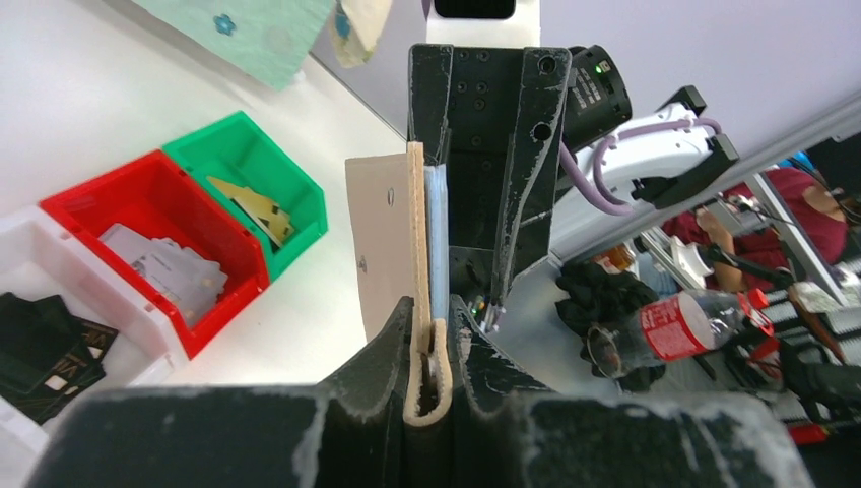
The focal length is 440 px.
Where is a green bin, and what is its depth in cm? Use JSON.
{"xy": [228, 151], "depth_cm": 57.5}
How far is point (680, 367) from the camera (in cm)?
317.1
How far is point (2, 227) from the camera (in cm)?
35.2
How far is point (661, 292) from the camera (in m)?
1.373
